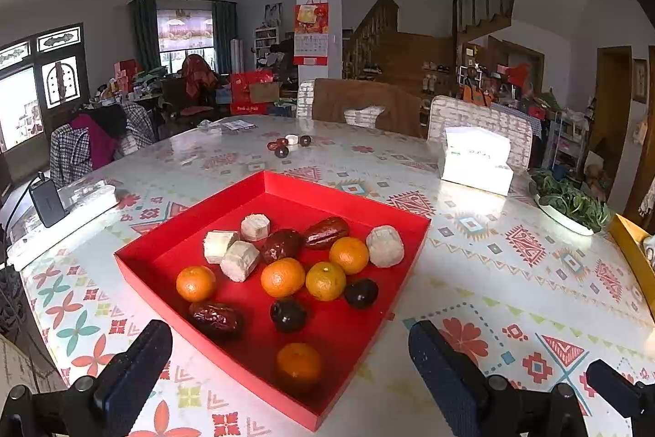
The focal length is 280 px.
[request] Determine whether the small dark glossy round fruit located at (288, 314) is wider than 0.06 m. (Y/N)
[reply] N.
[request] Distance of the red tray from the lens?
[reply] 0.206 m.
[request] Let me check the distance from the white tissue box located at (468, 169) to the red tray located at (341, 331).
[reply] 0.390 m.
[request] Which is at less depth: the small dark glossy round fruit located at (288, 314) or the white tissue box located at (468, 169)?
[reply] The small dark glossy round fruit.
